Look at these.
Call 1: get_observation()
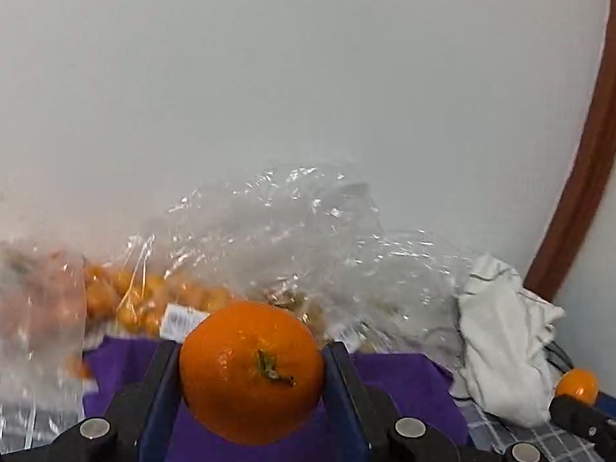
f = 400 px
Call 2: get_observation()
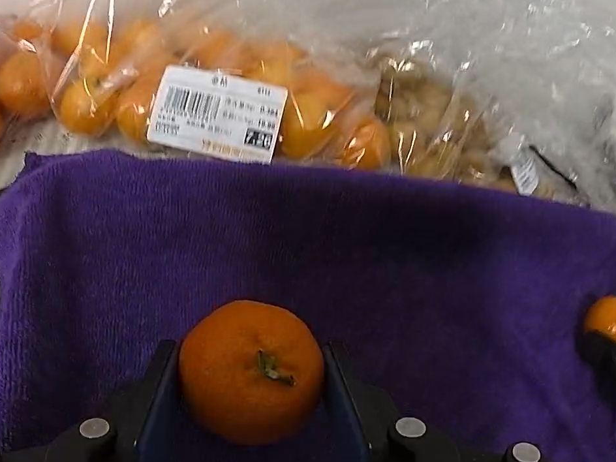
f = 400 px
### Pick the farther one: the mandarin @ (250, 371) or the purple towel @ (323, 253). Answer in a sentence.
Between the mandarin @ (250, 371) and the purple towel @ (323, 253), the more distant from the lens is the purple towel.

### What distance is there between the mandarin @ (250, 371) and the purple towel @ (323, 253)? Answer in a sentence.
The vector from the mandarin @ (250, 371) to the purple towel @ (323, 253) has a length of 0.067 m.

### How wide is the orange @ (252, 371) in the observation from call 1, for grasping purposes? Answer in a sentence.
From the image, the width of the orange @ (252, 371) in the observation from call 1 is estimated at 0.039 m.

